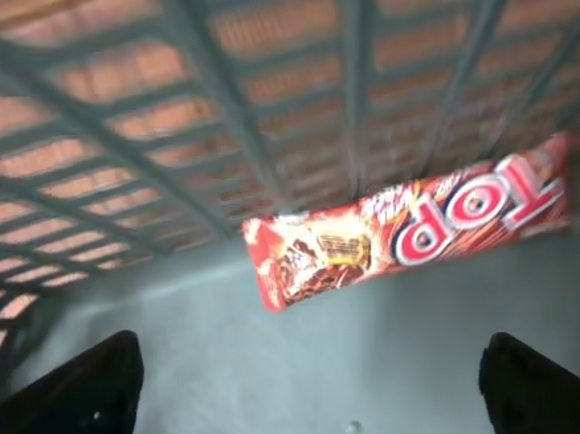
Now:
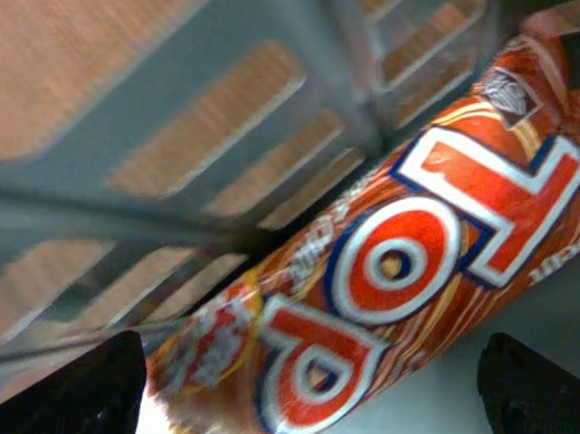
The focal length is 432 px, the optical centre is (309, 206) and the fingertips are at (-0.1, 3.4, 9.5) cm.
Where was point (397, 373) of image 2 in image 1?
[453, 253]
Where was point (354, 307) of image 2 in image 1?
[449, 215]
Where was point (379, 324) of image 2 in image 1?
[456, 226]
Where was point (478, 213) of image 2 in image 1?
[514, 196]
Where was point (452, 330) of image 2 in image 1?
[482, 242]
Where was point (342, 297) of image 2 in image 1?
[449, 208]
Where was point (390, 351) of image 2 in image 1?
[455, 241]
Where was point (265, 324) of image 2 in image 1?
[415, 206]
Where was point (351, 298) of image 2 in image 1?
[452, 210]
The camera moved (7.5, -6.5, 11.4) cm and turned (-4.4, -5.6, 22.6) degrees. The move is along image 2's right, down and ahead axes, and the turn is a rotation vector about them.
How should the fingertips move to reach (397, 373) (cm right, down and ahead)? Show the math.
In image 1: (453, 253)
Lens distortion: small
Without the rotation = (453, 253) rotated by (4.4, 5.6, -22.6) degrees = (501, 152)
Shift in y = 152 - 373 = -221 px
Pixels from centre = 152 - 206 = -54 px
Depth = (focal length * move down - pixels from centre * move ahead) / shift = (432 * (-6.5) - (-54) * 11.4) / (-221) = (-2808 - (-615.6)) / (-221) = -2192.4 / (-221) = 9.9 cm
Right of the camera = (x - centre x) * depth / focal length = (397 - 309) * 9.9 / 432 = 2.0 cm
Down from the camera = (y - centre y) * depth / focal length = (373 - 206) * 9.9 / 432 = 3.8 cm
Offset = (right, down, depth) - fingertips = (2.0, 3.8, 9.9) - (-0.1, 3.4, 9.5) = (2.1, 0.4, 0.4) cm
Between the fingers? maybe
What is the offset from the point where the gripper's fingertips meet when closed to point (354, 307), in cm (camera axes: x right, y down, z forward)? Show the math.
In image 1: (449, 215)
Lens distortion: small
Without the rotation = (449, 215) rotated by (4.4, 5.6, -22.6) degrees = (483, 117)
Shift in y = 117 - 307 = -190 px
Pixels from centre = 117 - 206 = -89 px
Depth = (focal length * move down - pixels from centre * move ahead) / shift = (432 * (-6.5) - (-89) * 11.4) / (-190) = (-2808 - (-1014.6)) / (-190) = -1793.4 / (-190) = 9.4 cm
Right of the camera = (x - centre x) * depth / focal length = (354 - 309) * 9.4 / 432 = 1.0 cm
Down from the camera = (y - centre y) * depth / focal length = (307 - 206) * 9.4 / 432 = 2.2 cm
Offset = (right, down, depth) - fingertips = (1.0, 2.2, 9.4) - (-0.1, 3.4, 9.5) = (1.1, -1.2, -0.1) cm
Between the fingers? maybe
